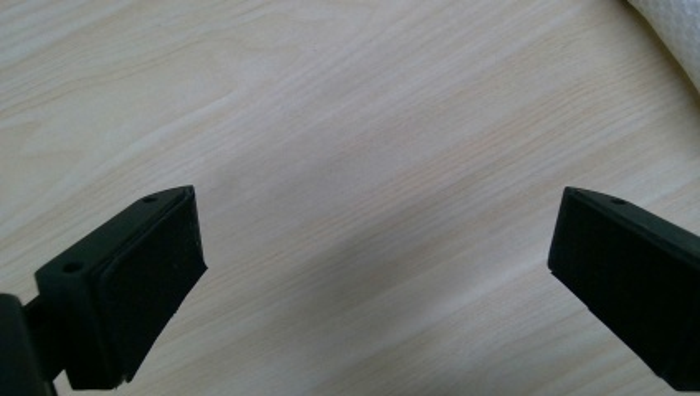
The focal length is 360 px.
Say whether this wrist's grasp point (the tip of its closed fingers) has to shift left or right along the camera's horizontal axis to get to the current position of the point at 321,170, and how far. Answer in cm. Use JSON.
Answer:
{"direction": "left", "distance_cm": 2.2}

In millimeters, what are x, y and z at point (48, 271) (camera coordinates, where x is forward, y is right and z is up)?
(56, -47, -12)

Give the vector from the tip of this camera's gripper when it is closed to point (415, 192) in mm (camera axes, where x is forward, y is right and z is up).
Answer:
(33, 16, 9)

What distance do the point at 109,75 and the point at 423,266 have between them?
0.158 m

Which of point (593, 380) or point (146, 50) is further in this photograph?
point (146, 50)

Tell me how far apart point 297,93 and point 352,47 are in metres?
0.031

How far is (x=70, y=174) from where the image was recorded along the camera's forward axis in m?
0.151

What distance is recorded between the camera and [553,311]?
0.138 meters

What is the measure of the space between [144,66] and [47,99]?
0.045m

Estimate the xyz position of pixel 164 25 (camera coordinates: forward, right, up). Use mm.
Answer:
(158, -82, 77)

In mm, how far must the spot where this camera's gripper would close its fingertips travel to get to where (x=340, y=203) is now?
36

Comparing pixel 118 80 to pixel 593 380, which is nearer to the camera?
pixel 593 380

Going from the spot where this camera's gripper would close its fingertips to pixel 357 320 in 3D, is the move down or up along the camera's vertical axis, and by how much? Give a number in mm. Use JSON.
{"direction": "down", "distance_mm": 42}

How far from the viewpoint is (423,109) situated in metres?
0.150

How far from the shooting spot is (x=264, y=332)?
5.51 inches

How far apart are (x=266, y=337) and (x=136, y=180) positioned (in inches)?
3.34

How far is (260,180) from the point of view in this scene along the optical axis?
0.148m

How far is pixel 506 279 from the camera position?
0.140 m

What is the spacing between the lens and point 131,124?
0.153 metres

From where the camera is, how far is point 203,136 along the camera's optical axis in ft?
0.496

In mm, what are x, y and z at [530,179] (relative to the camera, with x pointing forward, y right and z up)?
(145, 74, 7)

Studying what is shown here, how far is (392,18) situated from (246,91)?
7.1 cm

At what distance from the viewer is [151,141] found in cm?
15.1

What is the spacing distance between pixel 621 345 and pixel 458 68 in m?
0.127
